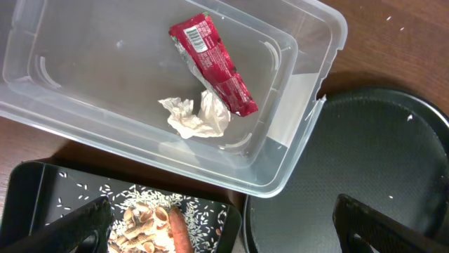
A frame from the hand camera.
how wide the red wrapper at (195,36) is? 0.045 meters
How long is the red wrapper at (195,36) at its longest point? 0.127 meters
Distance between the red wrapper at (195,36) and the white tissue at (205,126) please 0.107 meters
